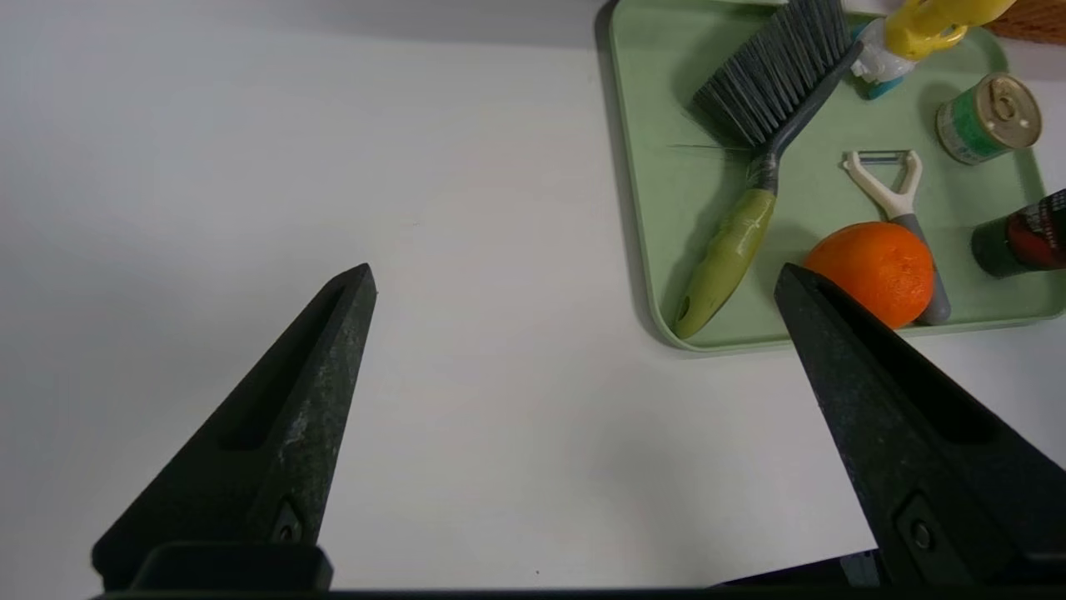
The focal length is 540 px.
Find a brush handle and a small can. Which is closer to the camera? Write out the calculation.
Brush handle: at (719, 272), depth ≈ 34.3 cm
Small can: at (989, 123), depth ≈ 42.6 cm
Compare the depths: 34.3 < 42.6
Closer: brush handle
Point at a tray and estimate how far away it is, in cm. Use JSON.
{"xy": [675, 36], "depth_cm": 41.0}
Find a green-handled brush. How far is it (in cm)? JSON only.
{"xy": [764, 92], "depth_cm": 37.0}
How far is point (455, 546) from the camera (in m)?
0.301
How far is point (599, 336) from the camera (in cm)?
34.6
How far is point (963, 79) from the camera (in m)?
0.472
